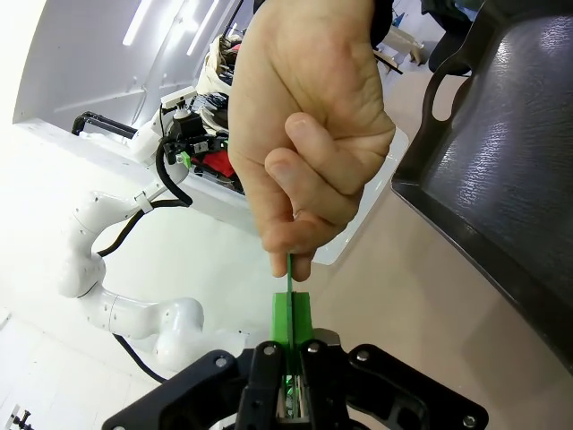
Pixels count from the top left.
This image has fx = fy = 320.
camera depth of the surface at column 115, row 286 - 1.90 metres.
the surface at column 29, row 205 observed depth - 1.64 metres.
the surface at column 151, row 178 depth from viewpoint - 1.76 metres.
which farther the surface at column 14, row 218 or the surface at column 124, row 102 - The surface at column 124, row 102.
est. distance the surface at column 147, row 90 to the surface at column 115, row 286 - 2.78 metres.
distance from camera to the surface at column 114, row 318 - 0.73 metres.
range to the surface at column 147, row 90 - 3.62 metres.
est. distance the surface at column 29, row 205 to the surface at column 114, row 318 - 1.58 metres.
